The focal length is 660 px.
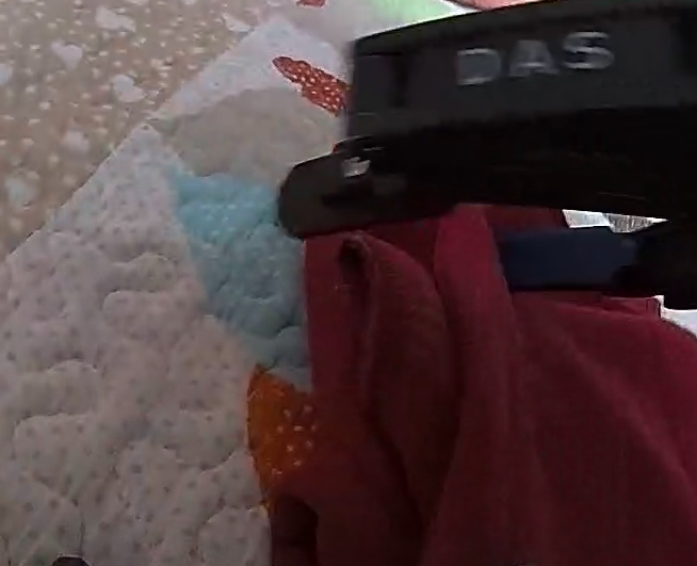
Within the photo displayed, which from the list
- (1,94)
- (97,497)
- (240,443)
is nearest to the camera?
(97,497)

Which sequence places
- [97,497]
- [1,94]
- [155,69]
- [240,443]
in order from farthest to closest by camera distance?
[155,69] > [1,94] > [240,443] > [97,497]

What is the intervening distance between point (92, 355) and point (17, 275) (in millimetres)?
28

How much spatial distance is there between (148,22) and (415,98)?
0.655 ft

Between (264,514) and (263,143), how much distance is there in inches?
5.60

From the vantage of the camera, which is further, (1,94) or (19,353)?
(1,94)

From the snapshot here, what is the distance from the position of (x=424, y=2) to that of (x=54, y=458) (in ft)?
1.371

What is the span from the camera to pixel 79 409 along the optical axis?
0.127 m

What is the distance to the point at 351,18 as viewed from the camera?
1.208 feet

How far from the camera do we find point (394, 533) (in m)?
0.123

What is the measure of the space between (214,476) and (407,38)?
0.095m

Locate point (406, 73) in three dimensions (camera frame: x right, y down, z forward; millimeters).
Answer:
(9, -32, 94)

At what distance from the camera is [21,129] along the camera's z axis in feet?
0.568

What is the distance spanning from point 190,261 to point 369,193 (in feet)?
0.199

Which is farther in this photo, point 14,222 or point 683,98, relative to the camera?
point 14,222

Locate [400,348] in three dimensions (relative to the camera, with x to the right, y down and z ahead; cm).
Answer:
(1.1, 1.4, 14.0)

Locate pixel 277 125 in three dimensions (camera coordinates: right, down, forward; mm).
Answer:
(-26, -61, 247)

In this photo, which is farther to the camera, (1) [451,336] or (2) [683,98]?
(1) [451,336]

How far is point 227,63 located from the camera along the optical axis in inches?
10.27

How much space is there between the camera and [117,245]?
165 mm

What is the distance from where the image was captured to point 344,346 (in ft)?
0.523

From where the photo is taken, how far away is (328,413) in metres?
0.149

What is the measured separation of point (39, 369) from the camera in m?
0.128
